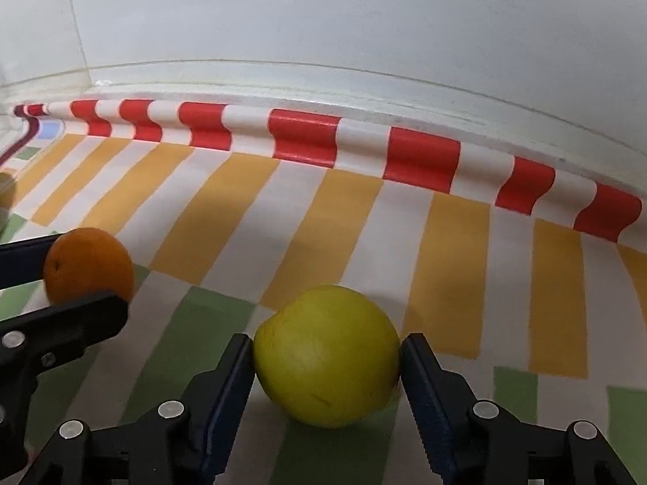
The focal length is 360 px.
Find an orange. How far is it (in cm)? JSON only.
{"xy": [86, 261], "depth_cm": 10.6}
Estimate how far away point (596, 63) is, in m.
0.141
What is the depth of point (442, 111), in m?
0.197
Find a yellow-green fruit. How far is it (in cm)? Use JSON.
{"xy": [327, 357], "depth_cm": 9.9}
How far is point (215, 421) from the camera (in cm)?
7.4
